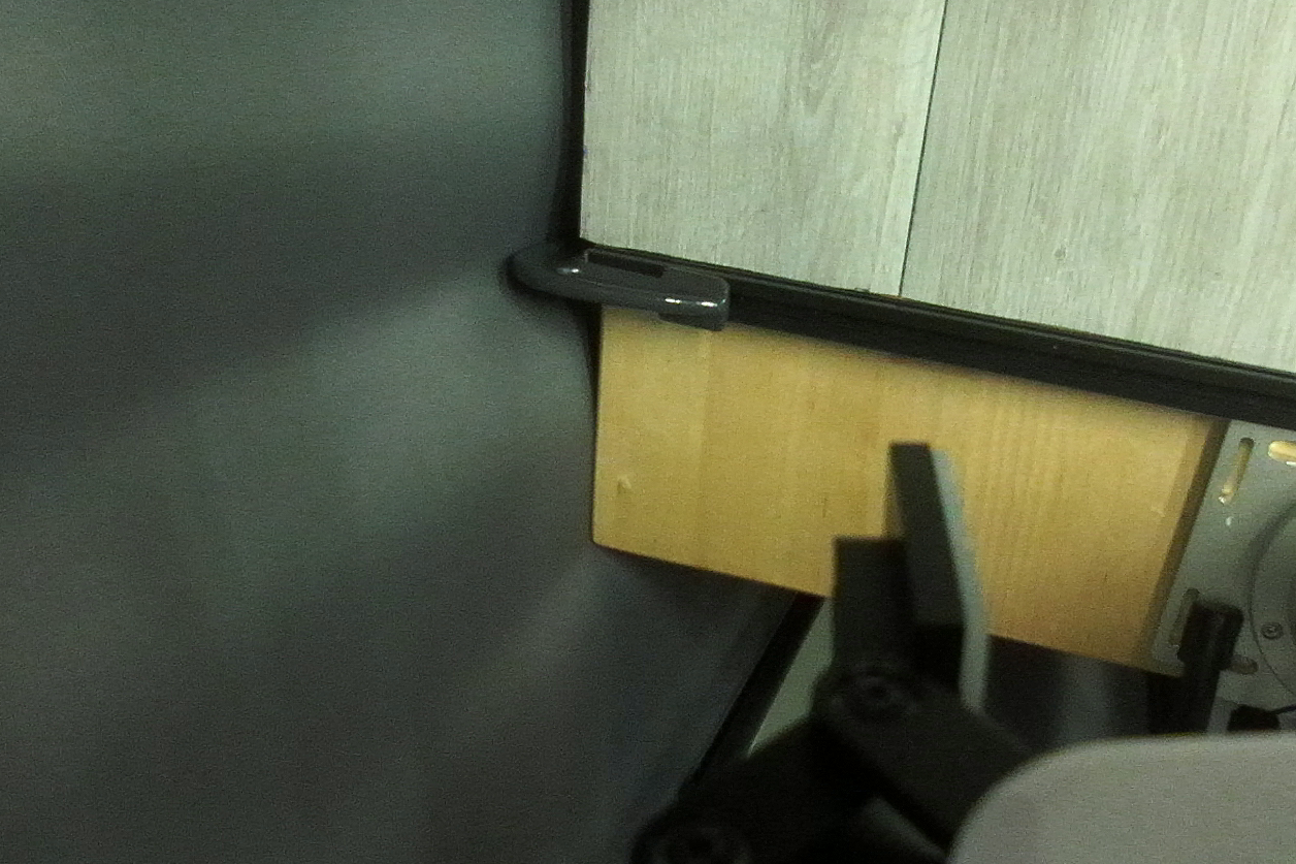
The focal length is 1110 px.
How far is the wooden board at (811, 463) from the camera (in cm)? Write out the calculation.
Physical size ≈ 28.9 cm
Edge pixels: (599, 417), (1180, 544)
Size in the image = √((1180 − 599)² + (544 − 417)²) = 595 px
Distance from the camera = focal length × physical size ÷ size in the image = 1110 × 28.9 ÷ 595 = 53.9 cm
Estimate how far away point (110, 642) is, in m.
0.337
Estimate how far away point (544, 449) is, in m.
0.538
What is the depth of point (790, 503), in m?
0.556
